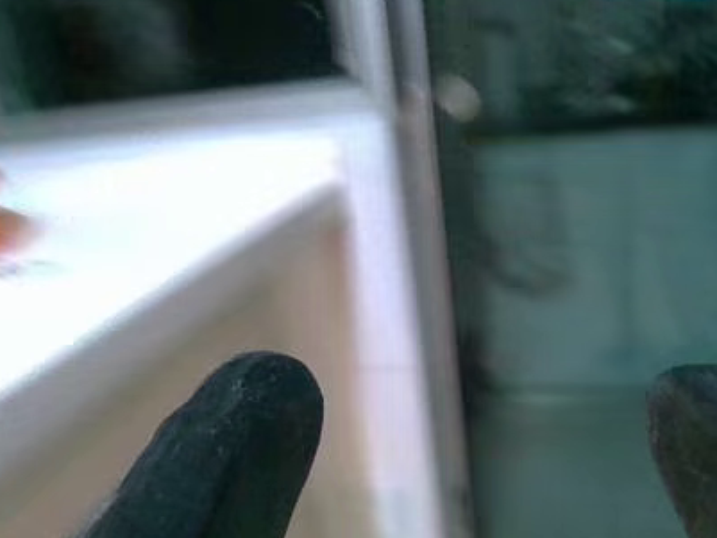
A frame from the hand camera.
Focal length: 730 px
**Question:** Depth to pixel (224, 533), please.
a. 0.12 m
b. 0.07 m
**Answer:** b.

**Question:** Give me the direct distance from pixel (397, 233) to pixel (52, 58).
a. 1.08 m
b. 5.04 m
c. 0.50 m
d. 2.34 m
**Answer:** c.

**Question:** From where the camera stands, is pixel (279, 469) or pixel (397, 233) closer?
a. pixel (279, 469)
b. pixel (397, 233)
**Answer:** a.

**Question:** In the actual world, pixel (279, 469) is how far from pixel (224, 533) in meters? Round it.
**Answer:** 0.02 m

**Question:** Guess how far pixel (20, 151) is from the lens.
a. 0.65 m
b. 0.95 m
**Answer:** b.

